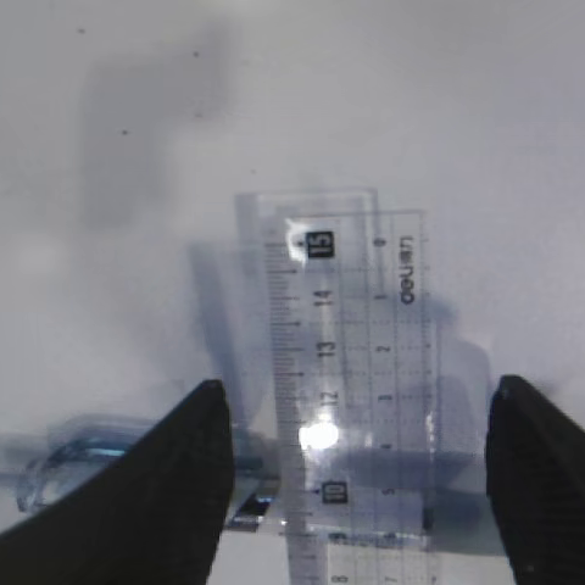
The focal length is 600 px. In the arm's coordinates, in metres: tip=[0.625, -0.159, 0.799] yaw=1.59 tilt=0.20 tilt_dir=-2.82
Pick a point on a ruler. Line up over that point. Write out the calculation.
Ruler: at (346, 267)
Going straight down, the gripper lands at: (355, 394)
Error right in the picture: about -0.001 m
Error up in the picture: about 0.028 m
Picture right, in the arm's axes = (cos(yaw), sin(yaw)) = (cos(1.59), sin(1.59)) = (-0.019, 1.000)
Picture up, in the arm's axes = (-sin(yaw), cos(yaw)) = (-1.000, -0.019)
Move = error right * picture right + error up * picture up = -0.001 * (-0.019, 1.000) + 0.028 * (-1.000, -0.019) = (-0.028, -0.002) m
Target = tip + move = (0.625, -0.159) + (-0.028, -0.002) = (0.597, -0.161) m
Distance to move = sqrt((-0.028)^2 + (-0.002)^2) = 0.028 m
Already lined up (within 0.02 m)? 0.028 >= 0.02, so no
